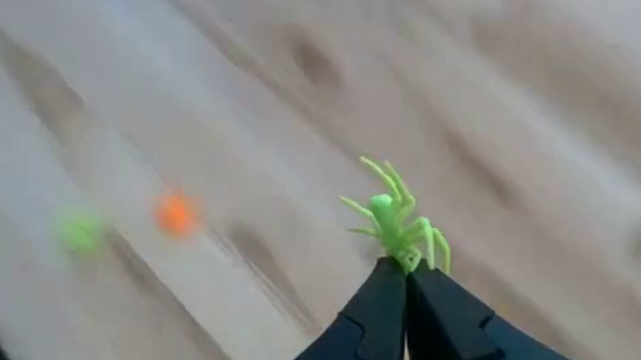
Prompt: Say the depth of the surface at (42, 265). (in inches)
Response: 11 inches

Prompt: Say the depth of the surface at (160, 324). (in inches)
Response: 10 inches

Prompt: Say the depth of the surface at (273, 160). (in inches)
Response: 10 inches

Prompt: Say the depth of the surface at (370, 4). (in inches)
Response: 11 inches

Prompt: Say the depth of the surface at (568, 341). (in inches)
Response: 8 inches

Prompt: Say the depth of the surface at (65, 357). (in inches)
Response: 10 inches

